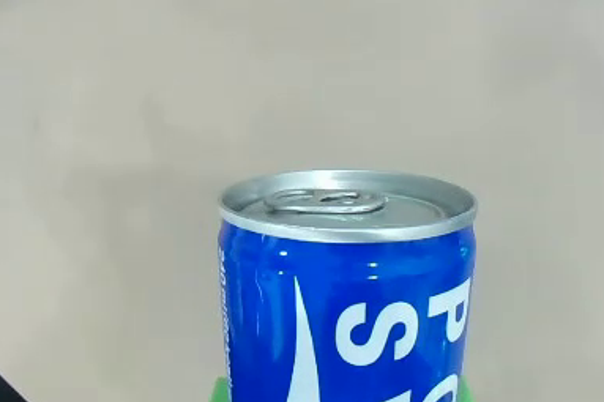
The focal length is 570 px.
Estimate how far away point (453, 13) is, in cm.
31.8
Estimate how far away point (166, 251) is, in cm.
39.2
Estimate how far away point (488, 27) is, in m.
0.317
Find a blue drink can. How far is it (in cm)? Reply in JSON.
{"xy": [347, 267], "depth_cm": 9.1}
